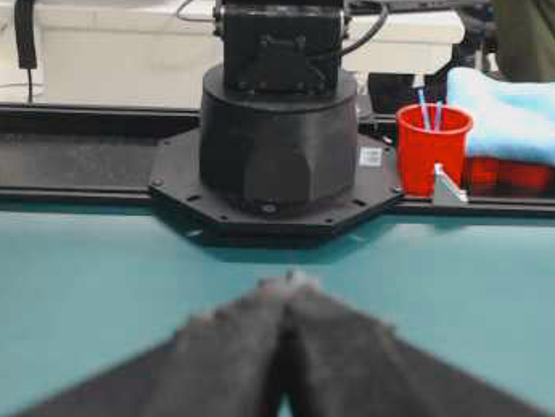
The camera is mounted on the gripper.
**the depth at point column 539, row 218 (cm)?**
67.7 centimetres

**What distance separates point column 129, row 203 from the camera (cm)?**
66.5 centimetres

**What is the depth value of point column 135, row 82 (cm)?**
127.4 centimetres

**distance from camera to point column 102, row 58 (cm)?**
125.9 centimetres

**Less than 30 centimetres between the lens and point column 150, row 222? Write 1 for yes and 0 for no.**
0

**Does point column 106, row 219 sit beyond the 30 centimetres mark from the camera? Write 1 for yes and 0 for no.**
1

